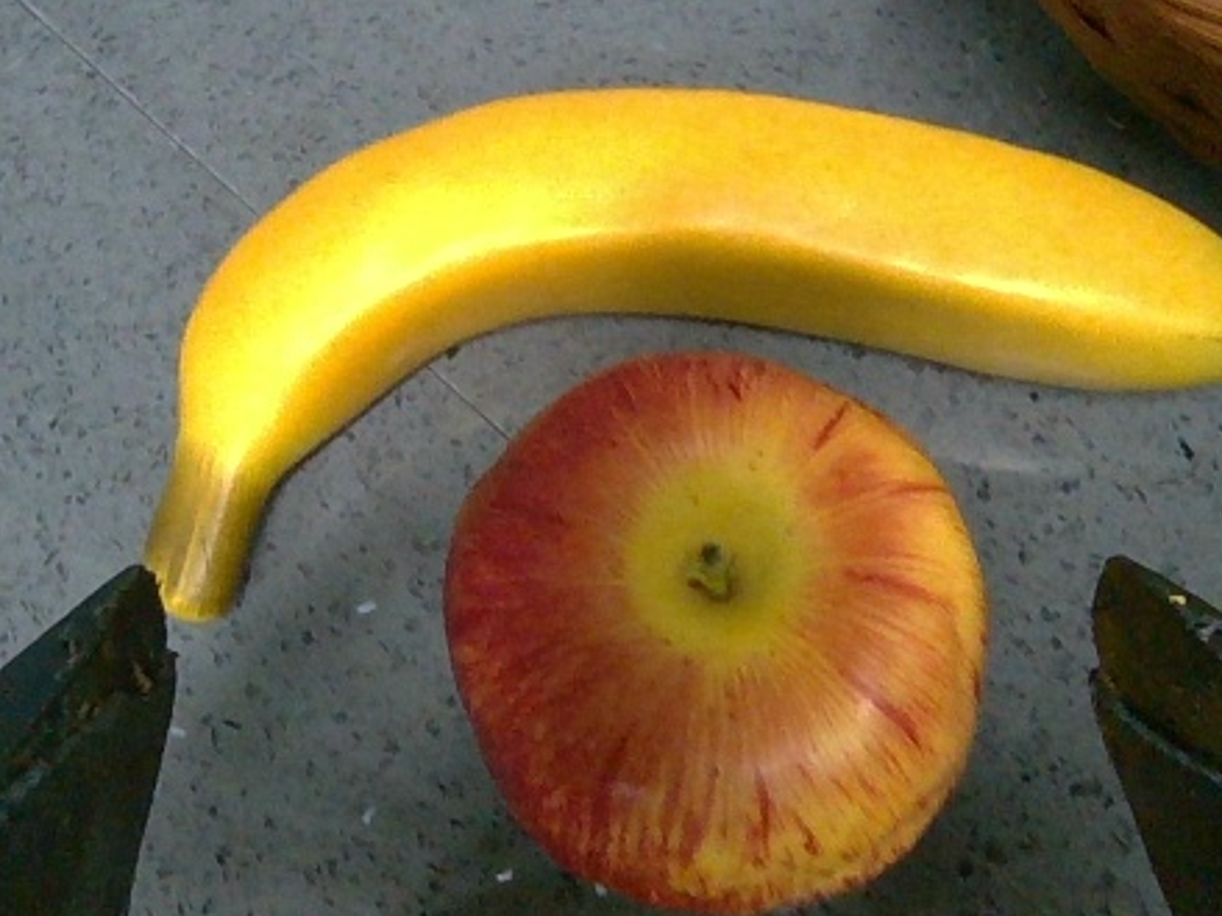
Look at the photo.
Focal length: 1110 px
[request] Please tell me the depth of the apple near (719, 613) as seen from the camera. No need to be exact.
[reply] 0.13 meters.
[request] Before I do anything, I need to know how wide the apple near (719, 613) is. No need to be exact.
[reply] 0.06 meters.
